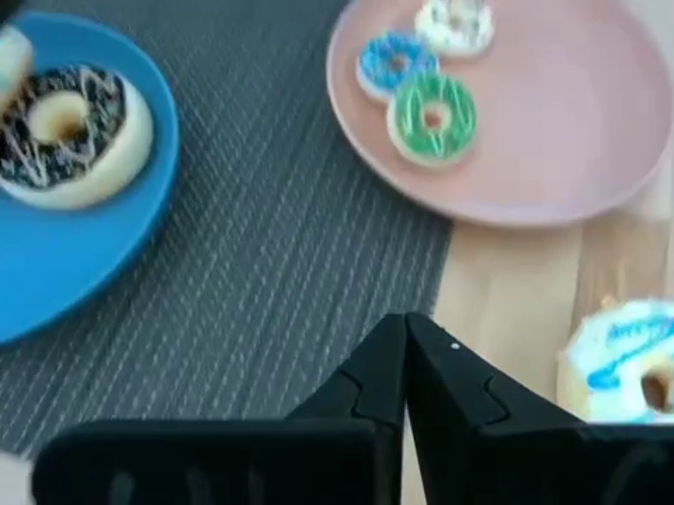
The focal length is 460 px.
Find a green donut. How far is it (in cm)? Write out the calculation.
Location: (433, 112)
Edges: (432, 73), (432, 164)
Size in the image = 164 - 73 = 91 px
True size ~ 4.7 cm
Distance from the camera = focal length * true size / size in the image = 460 * 4.7 / 91 = 23.8 cm
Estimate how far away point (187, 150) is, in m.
0.24
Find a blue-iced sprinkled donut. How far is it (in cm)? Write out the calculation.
Location: (395, 56)
Edges: (360, 82), (424, 43)
Size in the image = sqrt((424 - 360)**2 + (82 - 43)**2) = 75 px
True size ~ 4.2 cm
Distance from the camera = focal length * true size / size in the image = 460 * 4.2 / 75 = 25.8 cm
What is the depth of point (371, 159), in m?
0.22
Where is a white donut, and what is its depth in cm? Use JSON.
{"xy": [648, 345], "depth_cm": 18.5}
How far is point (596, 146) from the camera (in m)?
0.24
